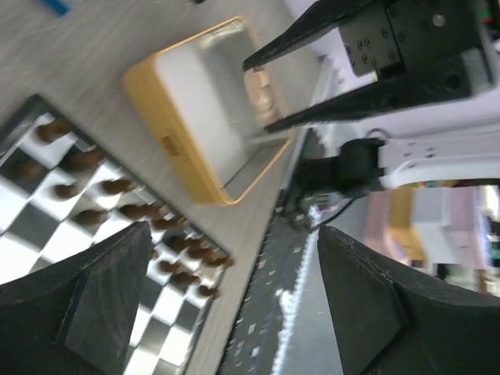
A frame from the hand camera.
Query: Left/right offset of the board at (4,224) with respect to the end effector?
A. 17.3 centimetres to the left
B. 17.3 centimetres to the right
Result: A
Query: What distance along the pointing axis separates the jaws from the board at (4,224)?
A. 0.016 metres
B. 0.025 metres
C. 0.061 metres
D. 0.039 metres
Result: C
